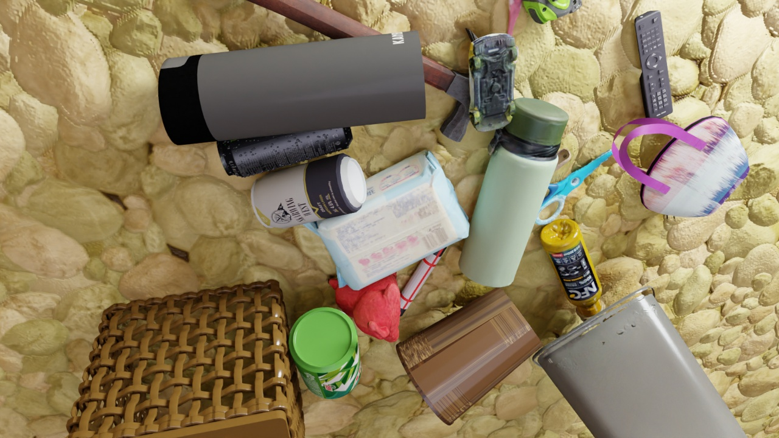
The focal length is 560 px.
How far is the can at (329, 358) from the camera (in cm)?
72.5
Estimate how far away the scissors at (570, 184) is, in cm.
72.7
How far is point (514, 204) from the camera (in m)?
0.635
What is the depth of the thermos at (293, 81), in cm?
53.3
